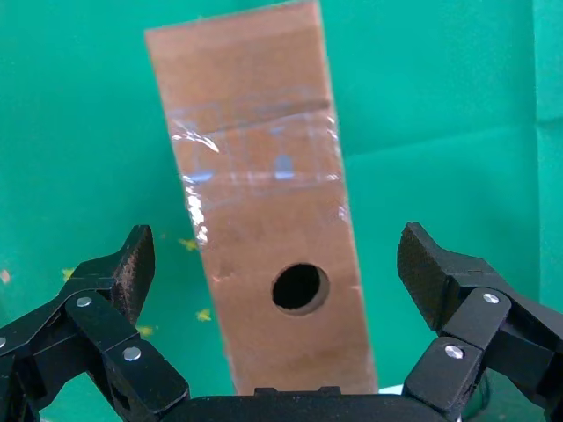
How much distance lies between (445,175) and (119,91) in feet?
1.038

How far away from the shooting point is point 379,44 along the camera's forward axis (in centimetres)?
34.8

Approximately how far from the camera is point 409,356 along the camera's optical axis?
1.436 ft

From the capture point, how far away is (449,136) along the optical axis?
15.04 inches

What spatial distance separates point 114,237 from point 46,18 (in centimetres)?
19.3

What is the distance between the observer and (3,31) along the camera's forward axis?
0.956 ft

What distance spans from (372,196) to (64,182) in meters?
0.289

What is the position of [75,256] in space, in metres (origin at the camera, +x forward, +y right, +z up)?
(0.348, -0.196, -0.043)

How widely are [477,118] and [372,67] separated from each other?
0.117 m

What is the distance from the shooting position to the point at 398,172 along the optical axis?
38.3cm

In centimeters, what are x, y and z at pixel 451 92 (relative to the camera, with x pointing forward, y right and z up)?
(37.1, 15.8, 11.1)

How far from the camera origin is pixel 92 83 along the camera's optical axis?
0.313 m

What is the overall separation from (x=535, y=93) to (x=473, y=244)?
157 mm

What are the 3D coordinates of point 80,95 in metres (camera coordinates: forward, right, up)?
(0.314, -0.172, 0.099)

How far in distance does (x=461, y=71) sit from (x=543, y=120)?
0.335ft

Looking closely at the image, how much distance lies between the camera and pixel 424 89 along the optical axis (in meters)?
0.366

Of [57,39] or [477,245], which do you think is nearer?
[57,39]

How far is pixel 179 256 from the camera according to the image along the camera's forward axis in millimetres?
365

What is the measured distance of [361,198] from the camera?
383 mm
